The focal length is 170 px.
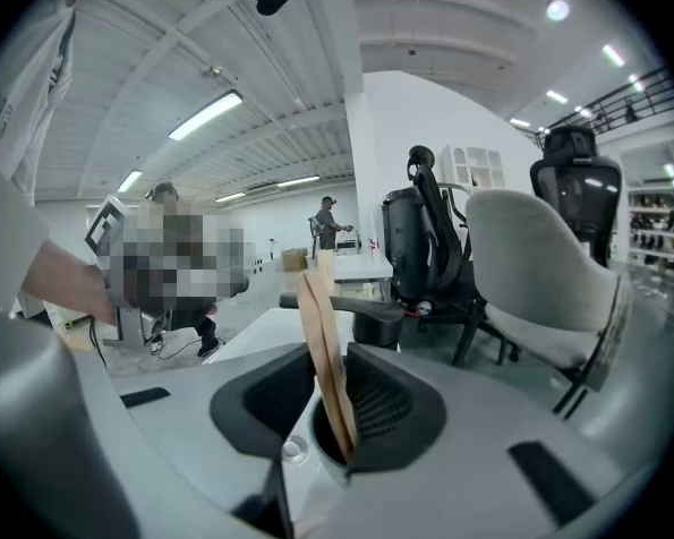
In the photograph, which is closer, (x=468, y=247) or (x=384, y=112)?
(x=468, y=247)

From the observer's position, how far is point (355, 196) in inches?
176.28

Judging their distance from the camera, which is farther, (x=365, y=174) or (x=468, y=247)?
(x=365, y=174)

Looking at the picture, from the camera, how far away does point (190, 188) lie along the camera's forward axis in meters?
3.361

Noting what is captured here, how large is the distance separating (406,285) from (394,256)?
28.3 centimetres

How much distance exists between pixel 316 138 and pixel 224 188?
10.319ft

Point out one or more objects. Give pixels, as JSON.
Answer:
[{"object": "tan toothbrush", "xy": [326, 348]}, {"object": "cup", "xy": [293, 450]}]

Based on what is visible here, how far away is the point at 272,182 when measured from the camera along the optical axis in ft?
14.059

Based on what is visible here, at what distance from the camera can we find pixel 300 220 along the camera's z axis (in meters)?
4.693

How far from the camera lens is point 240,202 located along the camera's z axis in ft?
15.209

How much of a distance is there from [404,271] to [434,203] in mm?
717

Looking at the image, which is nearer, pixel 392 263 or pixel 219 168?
pixel 392 263

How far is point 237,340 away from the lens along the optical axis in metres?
0.385

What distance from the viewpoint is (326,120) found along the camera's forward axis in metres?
1.926

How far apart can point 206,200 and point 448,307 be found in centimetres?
594.1

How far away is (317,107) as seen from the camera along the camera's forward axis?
1825 mm

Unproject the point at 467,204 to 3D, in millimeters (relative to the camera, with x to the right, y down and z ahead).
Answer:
(326, -158, 353)

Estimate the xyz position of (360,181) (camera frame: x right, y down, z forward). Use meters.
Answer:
(0.260, -0.933, 1.685)
